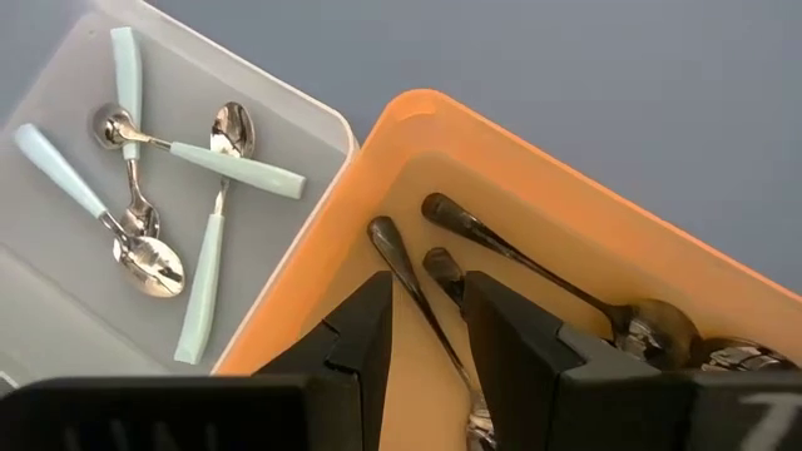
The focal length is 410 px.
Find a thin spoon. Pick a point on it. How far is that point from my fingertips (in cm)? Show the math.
Where the fingertips would meet: at (440, 294), depth ~ 10.9 cm
Thin spoon: at (656, 333), depth ~ 20.7 cm
Ahead = object depth - fingertip depth = 20.7 - 10.9 = 9.8 cm
Right of the fingertips ~ 12.1 cm
Down from the fingertips ~ 3.7 cm
Straight-line distance = sqrt(ahead**2 + right**2 + down**2) = sqrt(9.8**2 + 12.1**2 + 3.7**2) = 16.0 cm
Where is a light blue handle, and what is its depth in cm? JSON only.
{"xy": [40, 150], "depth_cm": 25.9}
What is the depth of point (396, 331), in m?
0.232
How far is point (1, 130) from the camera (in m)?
0.274
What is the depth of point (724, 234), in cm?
22.2
